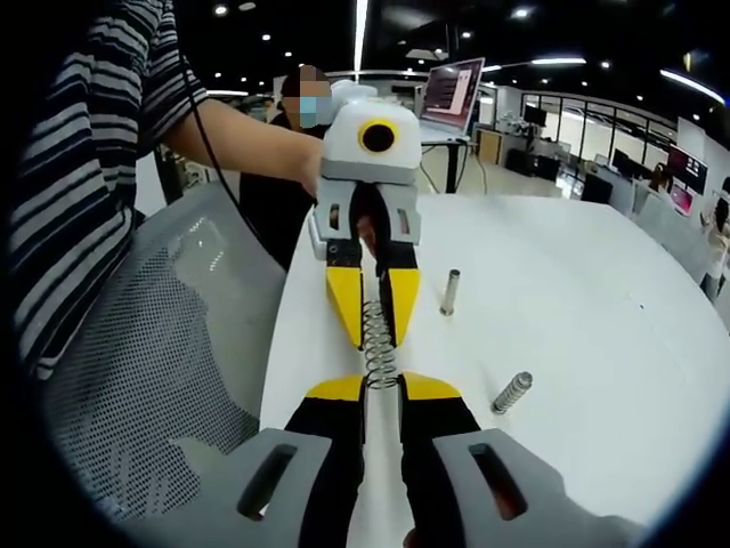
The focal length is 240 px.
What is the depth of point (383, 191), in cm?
18.4
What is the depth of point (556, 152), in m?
3.45
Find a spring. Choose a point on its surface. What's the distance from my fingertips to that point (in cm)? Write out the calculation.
Where the fingertips would meet: at (381, 381), depth ≈ 12.5 cm
Spring: at (379, 347), depth ≈ 13.3 cm
Ahead = object depth − fingertip depth = 13.3 − 12.5 = 0.8 cm
Right of the fingertips ≈ -0.1 cm
Down from the fingertips ≈ -1.8 cm
Straight-line distance = √(ahead² + right² + down²) = √(0.8² + (-0.1)² + (-1.8)²) = 2.0 cm
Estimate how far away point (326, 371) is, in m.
0.22
